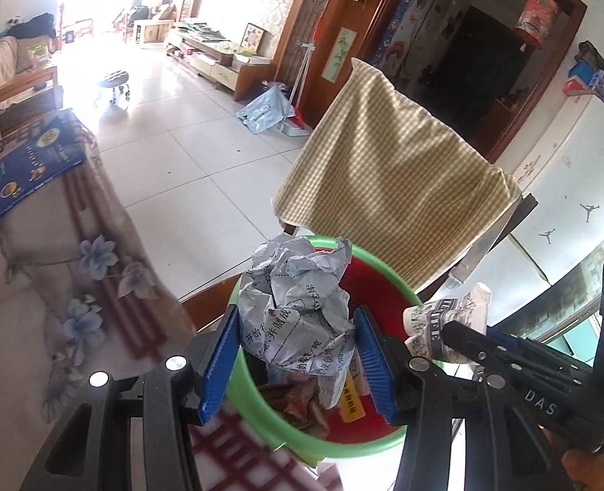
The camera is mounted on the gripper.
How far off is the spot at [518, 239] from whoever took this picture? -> ~1.00 metres
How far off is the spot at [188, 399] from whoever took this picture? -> ~0.06 metres
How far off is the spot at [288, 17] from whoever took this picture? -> ~1.74 metres
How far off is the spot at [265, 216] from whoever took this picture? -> ~1.44 metres
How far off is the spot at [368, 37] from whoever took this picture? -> ~1.52 metres
